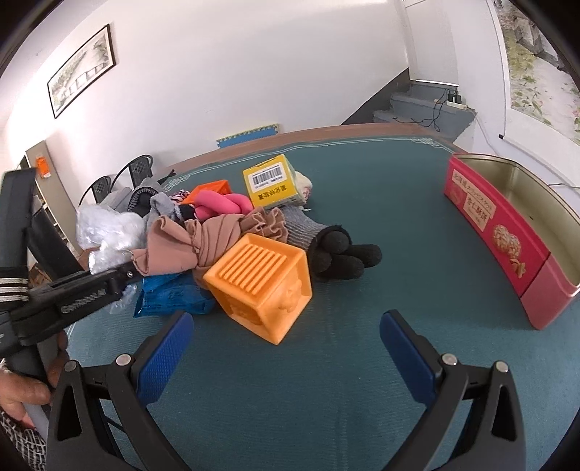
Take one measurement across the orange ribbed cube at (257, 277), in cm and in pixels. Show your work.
Actual span: about 7.4 cm
Opposite edges: (224, 254), (303, 309)
Span in pixels = sqrt((303 - 224)^2 + (309 - 254)^2) = 96 px
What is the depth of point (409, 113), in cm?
140.8
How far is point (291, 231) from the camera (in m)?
0.184
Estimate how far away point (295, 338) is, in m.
0.158
